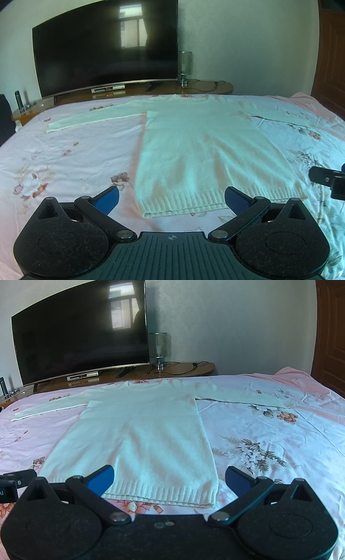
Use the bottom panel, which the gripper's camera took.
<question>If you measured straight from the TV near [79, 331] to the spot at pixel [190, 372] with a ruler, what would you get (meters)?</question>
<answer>0.851 meters</answer>
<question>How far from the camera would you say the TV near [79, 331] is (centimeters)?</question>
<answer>It's roughly 100.3 centimeters from the lens.</answer>
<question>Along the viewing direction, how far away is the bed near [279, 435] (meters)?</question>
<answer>Estimated at 0.397 meters.</answer>
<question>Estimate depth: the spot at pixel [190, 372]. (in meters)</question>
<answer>That's 1.186 meters.</answer>
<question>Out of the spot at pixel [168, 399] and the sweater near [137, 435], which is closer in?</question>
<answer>The sweater near [137, 435] is closest.</answer>
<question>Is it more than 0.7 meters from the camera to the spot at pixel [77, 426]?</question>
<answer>No</answer>
